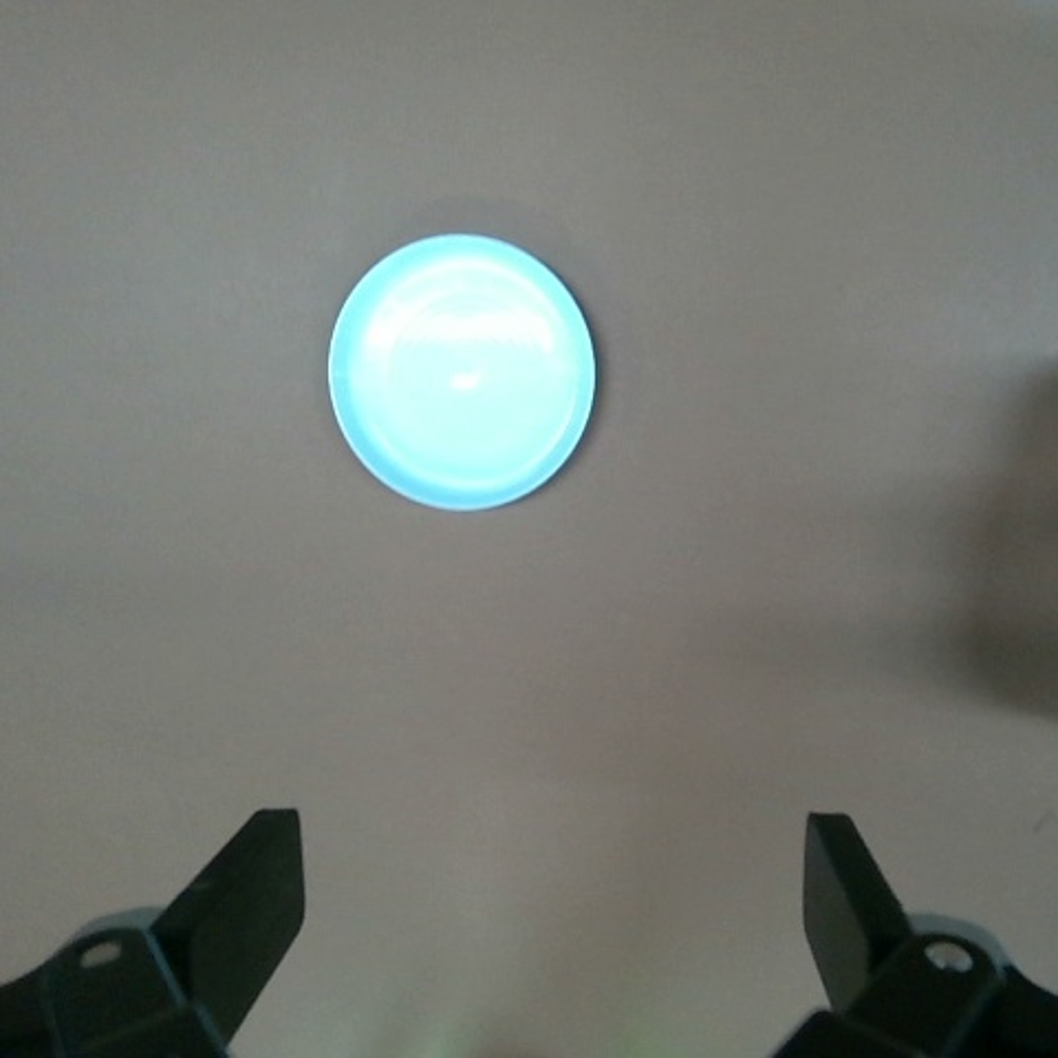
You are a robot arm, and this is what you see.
Question: Could you tell me the width of the light blue plate?
Answer: Approx. 18.6 cm.

Question: For this image, determine the depth of the light blue plate.
Answer: Approx. 59.3 cm.

